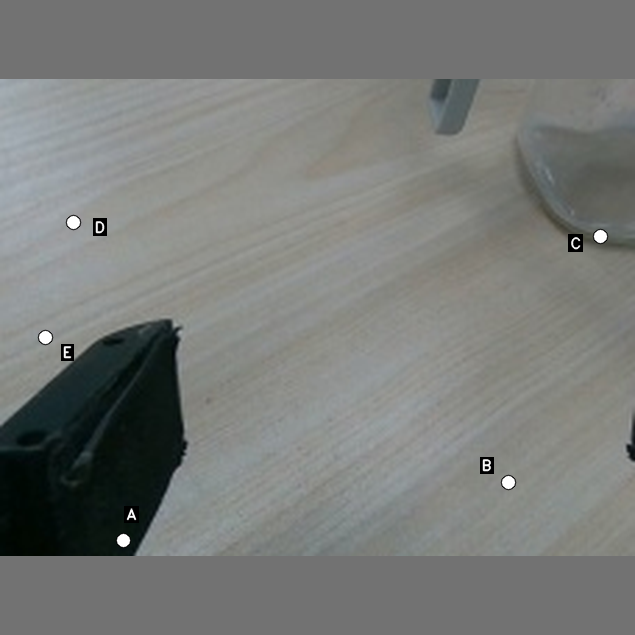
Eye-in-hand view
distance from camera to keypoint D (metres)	0.183
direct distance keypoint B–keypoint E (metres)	0.120
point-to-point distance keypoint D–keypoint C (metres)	0.164
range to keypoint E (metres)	0.159
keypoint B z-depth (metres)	0.141
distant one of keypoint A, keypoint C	keypoint C
